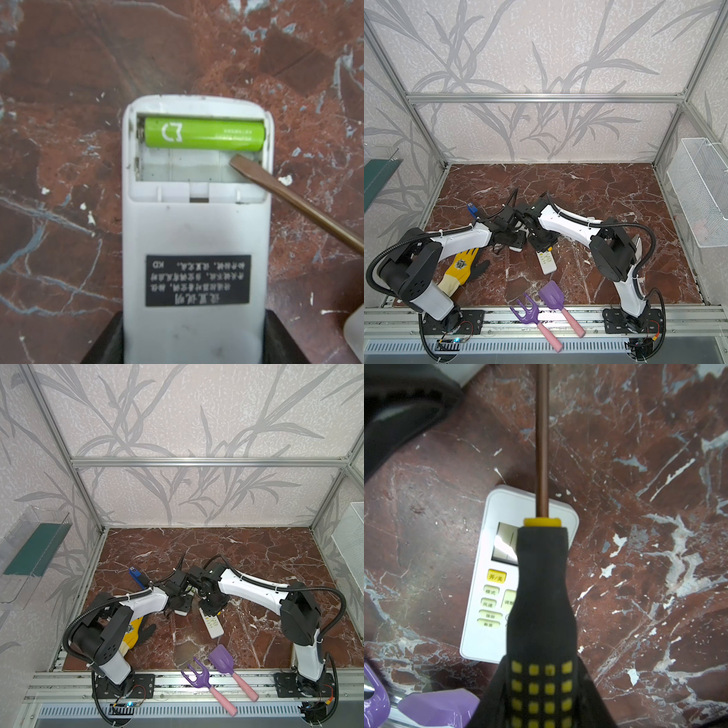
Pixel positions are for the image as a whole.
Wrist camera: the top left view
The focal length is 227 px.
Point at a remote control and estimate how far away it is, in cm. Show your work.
Pixel: (195, 232)
Endpoints: (122, 246), (269, 247)
Apparent span = √((269 - 122)² + (247 - 246)²) = 147 px
Actual span ≈ 5.1 cm
Distance from the camera = focal length · actual span / apparent span = 227 · 5.1 / 147 = 7.9 cm
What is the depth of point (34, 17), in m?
0.087
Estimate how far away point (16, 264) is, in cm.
9.2
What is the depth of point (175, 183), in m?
0.076
